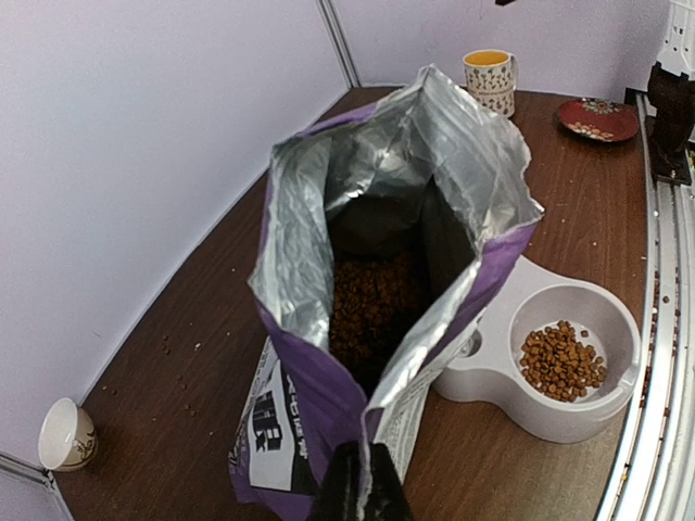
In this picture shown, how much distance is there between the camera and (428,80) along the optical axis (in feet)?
0.539

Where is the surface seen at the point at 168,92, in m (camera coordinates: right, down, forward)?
(-0.337, -0.320, 0.542)

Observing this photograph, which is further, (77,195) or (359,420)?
(77,195)

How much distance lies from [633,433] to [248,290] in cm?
52.0

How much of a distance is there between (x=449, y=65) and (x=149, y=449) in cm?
96.9

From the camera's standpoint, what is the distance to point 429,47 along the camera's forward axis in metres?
0.756

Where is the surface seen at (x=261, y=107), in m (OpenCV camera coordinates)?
(-0.209, -0.355, 0.721)

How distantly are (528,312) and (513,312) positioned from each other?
1.02 inches

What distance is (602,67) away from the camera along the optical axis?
568 millimetres

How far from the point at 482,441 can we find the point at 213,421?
12.35 inches

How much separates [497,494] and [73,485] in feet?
1.985

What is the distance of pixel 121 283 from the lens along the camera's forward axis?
0.558 metres

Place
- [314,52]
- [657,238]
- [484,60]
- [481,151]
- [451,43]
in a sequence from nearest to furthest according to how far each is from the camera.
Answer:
[481,151] → [657,238] → [484,60] → [451,43] → [314,52]

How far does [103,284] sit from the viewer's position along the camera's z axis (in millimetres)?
530

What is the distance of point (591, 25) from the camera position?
51.2cm

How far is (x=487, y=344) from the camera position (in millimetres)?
314

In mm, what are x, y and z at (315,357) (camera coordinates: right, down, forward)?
(-10, 20, 82)

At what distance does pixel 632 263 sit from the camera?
1.181 feet

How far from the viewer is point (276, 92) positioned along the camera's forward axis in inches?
29.16

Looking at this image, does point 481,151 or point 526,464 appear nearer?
point 481,151

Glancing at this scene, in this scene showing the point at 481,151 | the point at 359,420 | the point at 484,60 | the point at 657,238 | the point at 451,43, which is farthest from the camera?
the point at 451,43

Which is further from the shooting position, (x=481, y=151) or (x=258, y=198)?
(x=258, y=198)

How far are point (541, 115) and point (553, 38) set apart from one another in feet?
0.652
